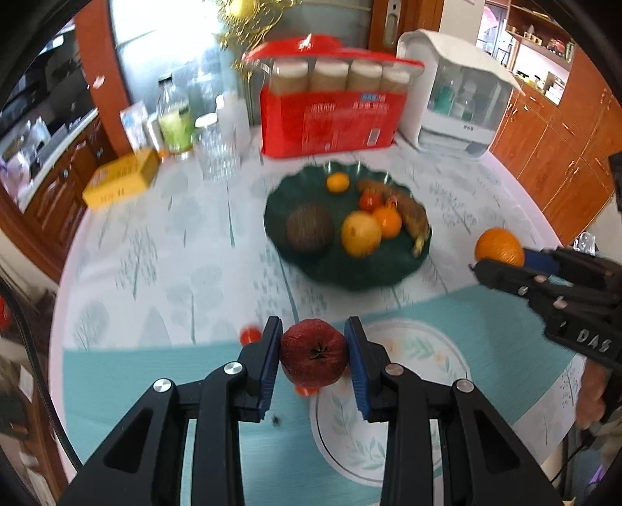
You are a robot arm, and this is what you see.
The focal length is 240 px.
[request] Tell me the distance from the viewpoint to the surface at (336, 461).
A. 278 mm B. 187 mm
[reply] B
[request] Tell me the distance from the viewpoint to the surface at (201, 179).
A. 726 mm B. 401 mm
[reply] B
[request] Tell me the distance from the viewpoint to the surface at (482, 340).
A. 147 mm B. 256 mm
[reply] B
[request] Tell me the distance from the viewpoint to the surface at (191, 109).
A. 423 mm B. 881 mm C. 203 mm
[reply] A
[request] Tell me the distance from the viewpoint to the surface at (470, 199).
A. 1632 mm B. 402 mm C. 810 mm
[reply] B
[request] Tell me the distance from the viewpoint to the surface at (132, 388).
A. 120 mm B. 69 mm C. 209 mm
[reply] C
